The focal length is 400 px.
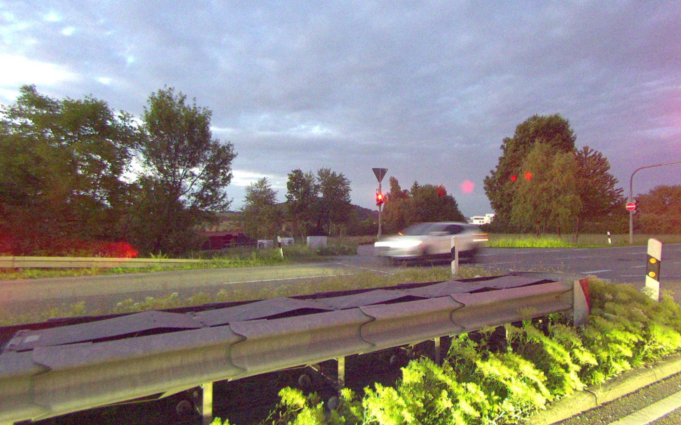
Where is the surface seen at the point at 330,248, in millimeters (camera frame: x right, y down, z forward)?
(-504, 1755, 19944)

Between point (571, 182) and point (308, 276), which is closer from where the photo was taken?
point (308, 276)

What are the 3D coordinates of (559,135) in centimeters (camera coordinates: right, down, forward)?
(2065, -703, 3842)

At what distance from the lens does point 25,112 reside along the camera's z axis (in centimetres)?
1555

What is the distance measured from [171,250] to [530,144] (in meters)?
35.3

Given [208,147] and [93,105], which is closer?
[93,105]

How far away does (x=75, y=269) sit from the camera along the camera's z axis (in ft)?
40.6

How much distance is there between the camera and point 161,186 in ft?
58.0

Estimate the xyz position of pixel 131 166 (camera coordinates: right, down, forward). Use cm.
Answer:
(-876, -186, 1655)

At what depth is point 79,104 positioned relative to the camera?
46.2 feet

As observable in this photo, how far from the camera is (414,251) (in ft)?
50.6

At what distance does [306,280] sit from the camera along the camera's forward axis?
1070 cm

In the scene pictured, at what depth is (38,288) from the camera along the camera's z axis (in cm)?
952

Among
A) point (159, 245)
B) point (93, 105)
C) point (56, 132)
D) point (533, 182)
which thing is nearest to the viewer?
point (93, 105)

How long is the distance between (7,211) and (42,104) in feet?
13.8

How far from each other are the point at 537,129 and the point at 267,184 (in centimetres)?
4820

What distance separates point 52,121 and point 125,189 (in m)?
3.34

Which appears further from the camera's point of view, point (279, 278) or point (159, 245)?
point (159, 245)

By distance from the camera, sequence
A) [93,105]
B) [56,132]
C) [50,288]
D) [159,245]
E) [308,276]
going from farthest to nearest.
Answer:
[159,245] > [56,132] > [93,105] > [308,276] > [50,288]

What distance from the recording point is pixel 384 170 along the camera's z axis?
816 inches

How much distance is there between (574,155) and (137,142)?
38.2 meters

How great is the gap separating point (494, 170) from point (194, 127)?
106ft

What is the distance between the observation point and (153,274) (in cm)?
1227
